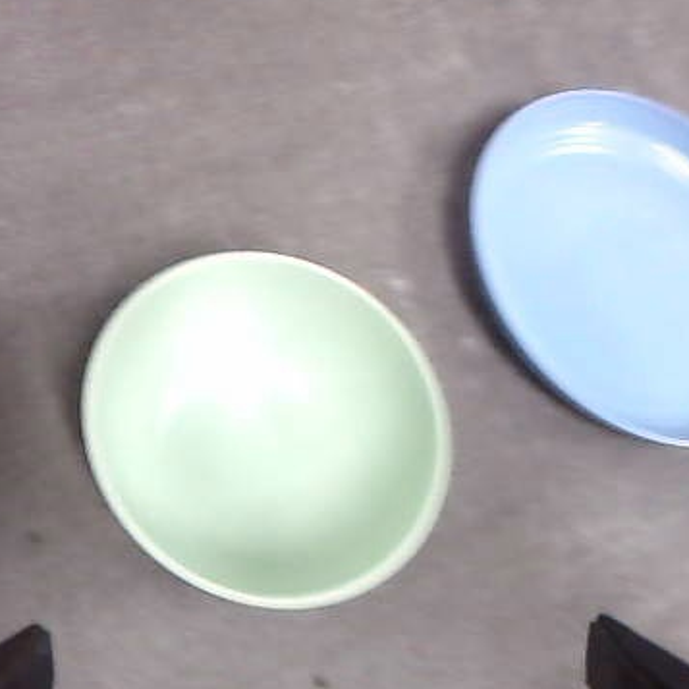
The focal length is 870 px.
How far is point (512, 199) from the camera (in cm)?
45.0
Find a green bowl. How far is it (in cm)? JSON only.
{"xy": [267, 429], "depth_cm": 36.4}
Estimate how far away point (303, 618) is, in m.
0.356
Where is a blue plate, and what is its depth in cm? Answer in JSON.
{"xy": [645, 269], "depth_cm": 46.8}
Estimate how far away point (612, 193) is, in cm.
47.7
